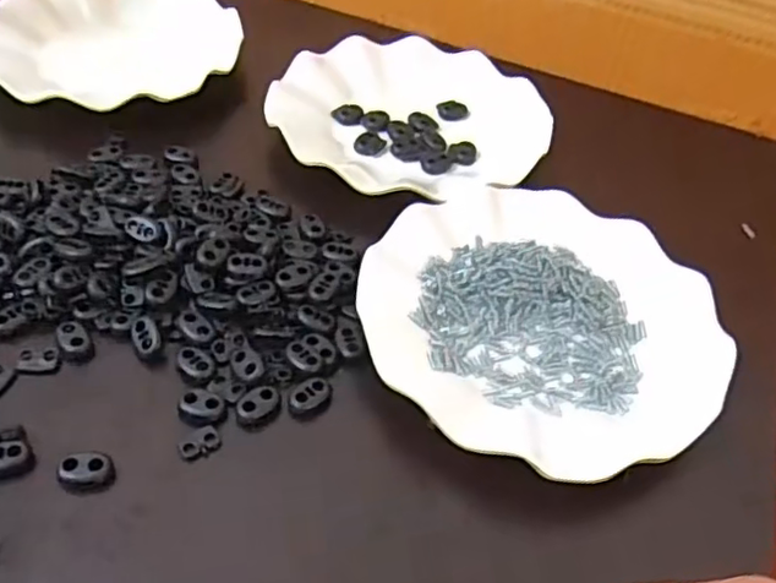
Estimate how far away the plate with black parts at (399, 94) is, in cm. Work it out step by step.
Edge pixels: (263, 103), (552, 130)
True size ≈ 19.8 cm
Apparent size = √((552 - 263)² + (130 - 103)²) = 290 px
Focal length ≈ 730 px
Distance = focal length × true size / apparent size = 730 × 19.8 / 290 = 49.8 cm
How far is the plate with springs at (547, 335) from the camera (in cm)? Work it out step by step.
Edge pixels: (366, 342), (736, 342)
True size ≈ 19.1 cm
Apparent size = 736 - 366 = 370 px
Distance = focal length × true size / apparent size = 730 × 19.1 / 370 = 37.7 cm
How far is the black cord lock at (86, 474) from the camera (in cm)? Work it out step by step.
Edge pixels: (56, 471), (115, 471)
True size ≈ 2.4 cm
Apparent size = 115 - 56 = 59 px
Distance = focal length × true size / apparent size = 730 × 2.4 / 59 = 29.7 cm
